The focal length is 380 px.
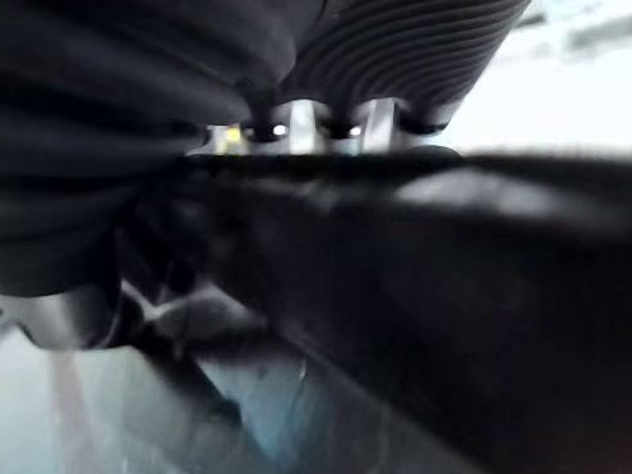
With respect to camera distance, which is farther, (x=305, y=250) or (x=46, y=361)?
(x=46, y=361)

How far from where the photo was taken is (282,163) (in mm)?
64

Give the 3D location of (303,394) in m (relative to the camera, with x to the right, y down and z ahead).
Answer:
(-0.002, 0.032, 0.075)

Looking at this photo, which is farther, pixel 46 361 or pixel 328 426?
pixel 46 361

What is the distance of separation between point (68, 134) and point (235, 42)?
0.070ft

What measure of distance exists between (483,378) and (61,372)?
0.124m

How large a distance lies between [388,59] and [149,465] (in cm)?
9.1

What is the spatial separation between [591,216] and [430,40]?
0.110 ft

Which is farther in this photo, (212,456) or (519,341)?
(212,456)

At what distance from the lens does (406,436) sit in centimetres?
6.3

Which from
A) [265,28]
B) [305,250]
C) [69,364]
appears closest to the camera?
[265,28]

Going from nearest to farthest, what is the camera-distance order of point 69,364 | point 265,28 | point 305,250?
point 265,28 → point 305,250 → point 69,364

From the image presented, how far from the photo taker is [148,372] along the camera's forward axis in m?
0.093

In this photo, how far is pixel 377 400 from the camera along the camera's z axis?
0.068 metres

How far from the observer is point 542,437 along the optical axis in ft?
0.170

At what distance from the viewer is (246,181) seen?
0.213 feet

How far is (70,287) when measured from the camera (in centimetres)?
6.9

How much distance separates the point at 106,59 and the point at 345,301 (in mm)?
47

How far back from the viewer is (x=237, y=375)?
8.2 centimetres

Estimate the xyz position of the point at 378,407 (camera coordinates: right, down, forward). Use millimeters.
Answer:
(11, 30, 68)

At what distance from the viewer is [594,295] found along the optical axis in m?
0.046

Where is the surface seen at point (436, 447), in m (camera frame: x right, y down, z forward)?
(0.019, 0.033, 0.061)
